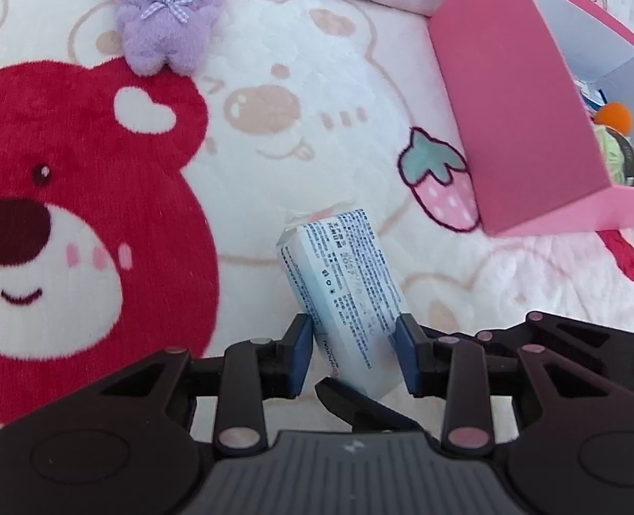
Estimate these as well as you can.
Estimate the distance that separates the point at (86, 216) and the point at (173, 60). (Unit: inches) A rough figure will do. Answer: 4
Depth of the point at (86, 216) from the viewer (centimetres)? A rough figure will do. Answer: 18
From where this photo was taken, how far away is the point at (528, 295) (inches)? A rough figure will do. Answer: 10
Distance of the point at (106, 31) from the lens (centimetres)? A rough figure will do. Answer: 20
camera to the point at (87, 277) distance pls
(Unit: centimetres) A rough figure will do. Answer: 17
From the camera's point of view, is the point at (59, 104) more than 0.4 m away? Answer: No.
